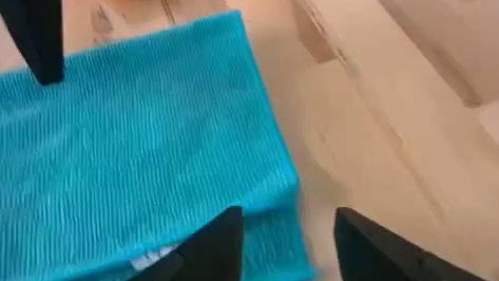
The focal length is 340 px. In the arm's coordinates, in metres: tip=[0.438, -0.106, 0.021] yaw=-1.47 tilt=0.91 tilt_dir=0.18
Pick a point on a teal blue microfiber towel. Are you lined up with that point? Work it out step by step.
Teal blue microfiber towel: at (96, 163)
Spot straight below the gripper: (298, 254)
Error right in the picture ≈ -0.095 m
Error up in the picture ≈ 0.046 m
Picture right, in the arm's axes = (cos(yaw), sin(yaw)) = (cos(-1.47), sin(-1.47)) = (0.101, -0.995)
Picture up, in the arm's axes = (-sin(yaw), cos(yaw)) = (0.995, 0.101)
Move = error right × picture right + error up × picture up = -0.095 × (0.101, -0.995) + 0.046 × (0.995, 0.101) = (0.036, 0.099) m
New position = tip + move = (0.438, -0.106) + (0.036, 0.099) = (0.474, -0.007) m
Length of the move = √(0.036² + 0.099²) = 0.105 m
Lined up (within 0.02 m)? 0.105 ≥ 0.02, so no
